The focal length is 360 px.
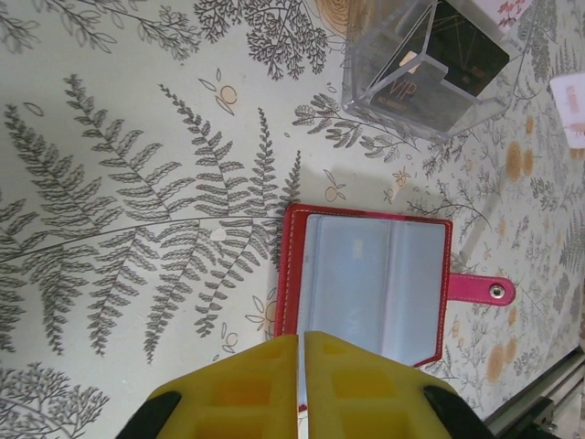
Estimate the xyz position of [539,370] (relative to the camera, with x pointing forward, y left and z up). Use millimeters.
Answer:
(457, -316, -195)

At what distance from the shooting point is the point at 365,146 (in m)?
0.20

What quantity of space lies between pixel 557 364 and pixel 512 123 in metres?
0.39

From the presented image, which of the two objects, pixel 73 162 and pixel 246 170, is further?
pixel 246 170

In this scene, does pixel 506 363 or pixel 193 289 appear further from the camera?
pixel 506 363

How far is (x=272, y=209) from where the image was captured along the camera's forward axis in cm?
16.6

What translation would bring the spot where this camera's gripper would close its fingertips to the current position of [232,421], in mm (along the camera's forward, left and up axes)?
(-35, 12, 1)

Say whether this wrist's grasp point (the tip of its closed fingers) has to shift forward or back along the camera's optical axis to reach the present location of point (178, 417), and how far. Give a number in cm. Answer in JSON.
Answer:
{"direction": "back", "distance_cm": 3.7}

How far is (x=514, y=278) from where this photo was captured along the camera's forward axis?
0.37 meters

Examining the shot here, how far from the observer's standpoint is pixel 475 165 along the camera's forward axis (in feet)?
0.97

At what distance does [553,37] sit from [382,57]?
1.173 feet

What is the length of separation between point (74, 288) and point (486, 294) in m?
0.27

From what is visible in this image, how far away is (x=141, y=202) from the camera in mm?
128

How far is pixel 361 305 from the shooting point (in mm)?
198

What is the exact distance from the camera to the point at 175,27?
132 mm

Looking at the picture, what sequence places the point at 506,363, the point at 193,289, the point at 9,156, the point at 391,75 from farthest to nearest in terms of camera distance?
the point at 506,363, the point at 391,75, the point at 193,289, the point at 9,156

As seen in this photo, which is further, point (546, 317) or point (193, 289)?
point (546, 317)

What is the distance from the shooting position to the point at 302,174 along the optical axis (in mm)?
176

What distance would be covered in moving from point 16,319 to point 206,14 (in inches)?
4.96

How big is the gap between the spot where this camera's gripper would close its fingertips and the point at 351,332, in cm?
10.8

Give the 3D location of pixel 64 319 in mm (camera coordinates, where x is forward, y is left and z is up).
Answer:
(115, 76, -33)

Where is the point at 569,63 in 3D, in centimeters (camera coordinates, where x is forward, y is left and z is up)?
(44.7, -34.8, 19.8)

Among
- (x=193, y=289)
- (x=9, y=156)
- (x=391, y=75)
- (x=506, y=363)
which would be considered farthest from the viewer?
(x=506, y=363)

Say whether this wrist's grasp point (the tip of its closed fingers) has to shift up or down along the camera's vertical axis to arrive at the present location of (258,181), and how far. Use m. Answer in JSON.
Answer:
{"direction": "up", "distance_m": 0.052}

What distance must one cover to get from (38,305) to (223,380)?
0.256 ft

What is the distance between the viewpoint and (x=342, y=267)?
0.608 feet

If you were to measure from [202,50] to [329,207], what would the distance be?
0.313 ft
